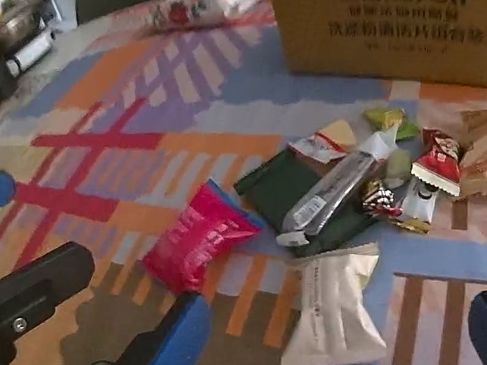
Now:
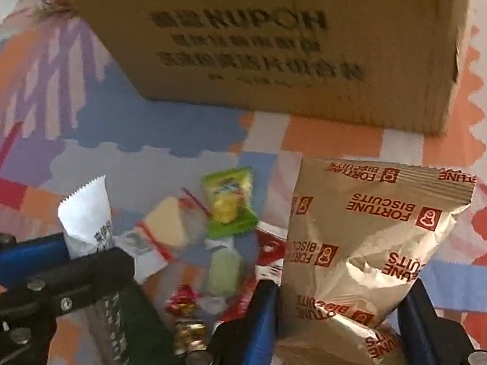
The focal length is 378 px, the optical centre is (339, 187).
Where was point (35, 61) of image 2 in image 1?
[151, 60]
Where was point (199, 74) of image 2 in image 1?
[357, 44]
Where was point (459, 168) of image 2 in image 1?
out of view
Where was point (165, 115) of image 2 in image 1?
[314, 82]
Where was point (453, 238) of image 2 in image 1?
out of view
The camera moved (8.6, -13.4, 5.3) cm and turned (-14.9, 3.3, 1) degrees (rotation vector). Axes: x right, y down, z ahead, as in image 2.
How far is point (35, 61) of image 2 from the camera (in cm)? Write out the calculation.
Same point in image 1: (151, 60)
Lens distortion: too large to triangulate
Depth ≈ 34.8 cm
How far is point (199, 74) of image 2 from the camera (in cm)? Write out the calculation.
Same point in image 1: (357, 44)
Lens distortion: too large to triangulate
Depth ≈ 22.3 cm
